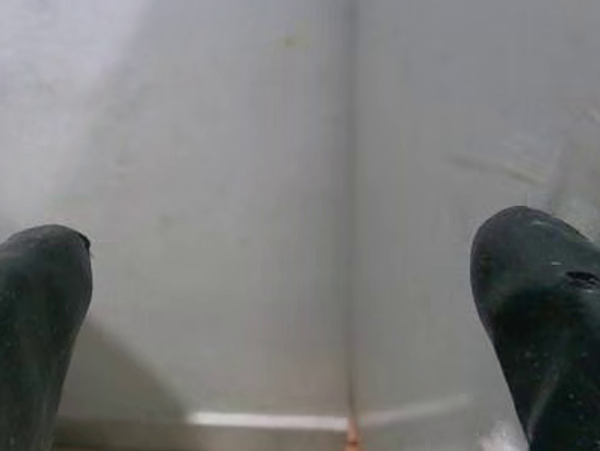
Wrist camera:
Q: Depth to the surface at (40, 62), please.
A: Roughly 58.9 cm from the viewpoint.
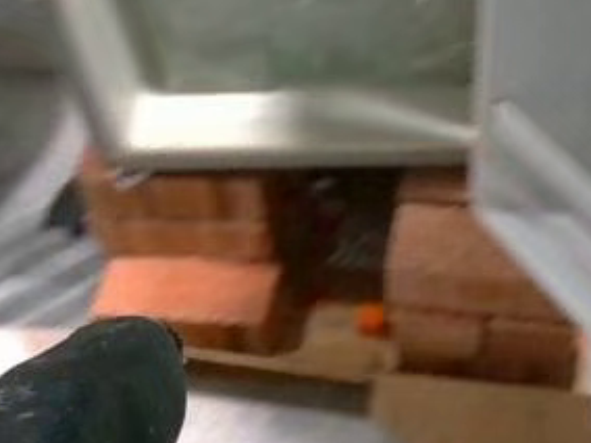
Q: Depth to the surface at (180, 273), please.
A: Roughly 97.8 cm from the viewpoint.
